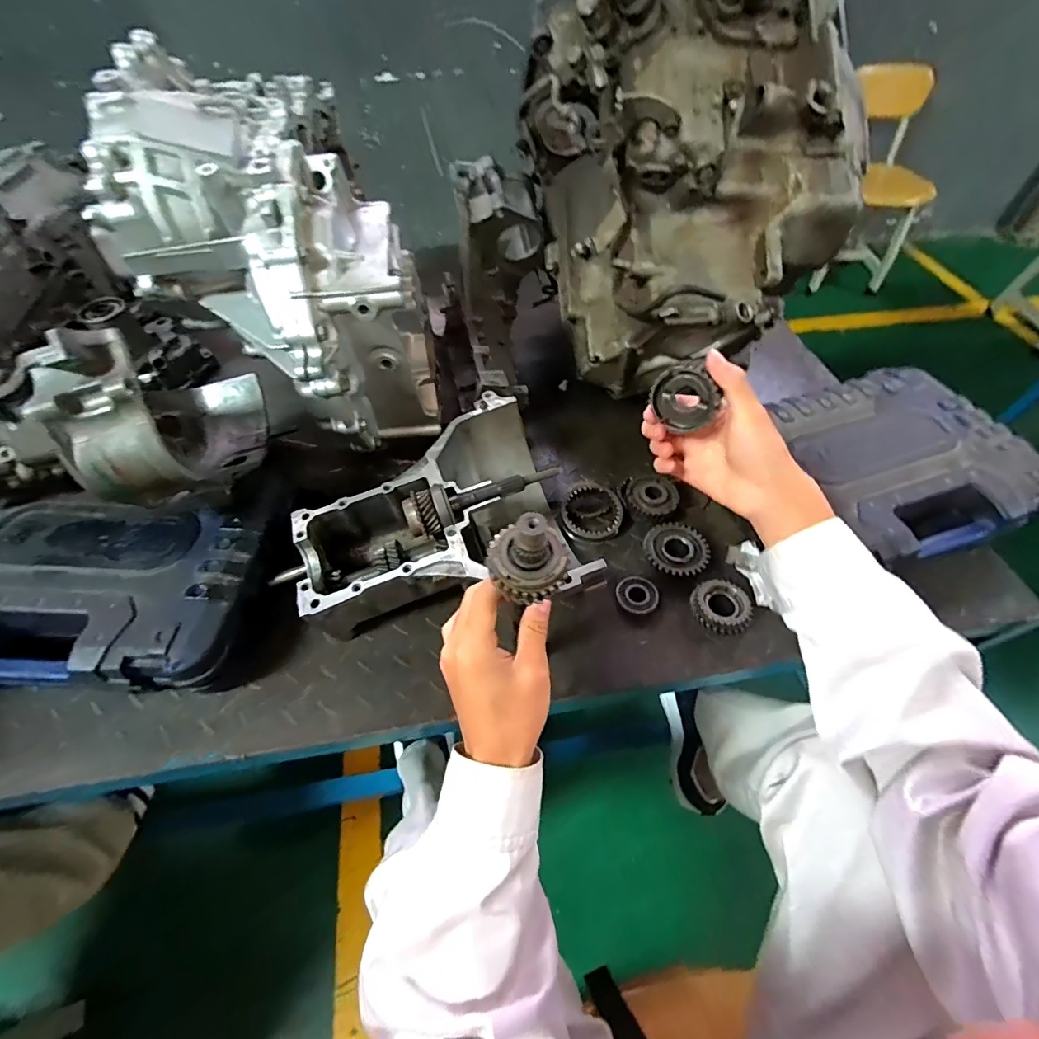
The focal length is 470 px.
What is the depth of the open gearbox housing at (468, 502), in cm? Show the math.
Opposite edges: (297, 605), (558, 472)
Actual size ≈ 34.3 cm
Size in pixels = √((558 − 297)² + (605 − 472)²) = 293 px
Depth = focal length × actual size / size in pixels = 470 × 34.3 / 293 = 55.0 cm
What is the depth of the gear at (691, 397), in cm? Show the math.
Opposite edges: (669, 368), (705, 429)
Actual size ≈ 5.8 cm
Size in pixels = √((705 − 669)² + (429 − 368)²) = 71 px
Depth = focal length × actual size / size in pixels = 470 × 5.8 / 71 = 38.4 cm
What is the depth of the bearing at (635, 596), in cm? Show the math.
Opposite edges: (615, 595), (659, 595)
Actual size ≈ 5.4 cm
Size in pixels = 659 − 615 = 44 px
Depth = focal length × actual size / size in pixels = 470 × 5.4 / 44 = 57.7 cm
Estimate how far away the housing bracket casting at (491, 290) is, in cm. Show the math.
Opposite edges: (488, 155), (506, 395)
Actual size ≈ 34.6 cm
Size in pixels = √((506 − 488)² + (395 − 155)²) = 241 px
Depth = focal length × actual size / size in pixels = 470 × 34.6 / 241 = 67.5 cm
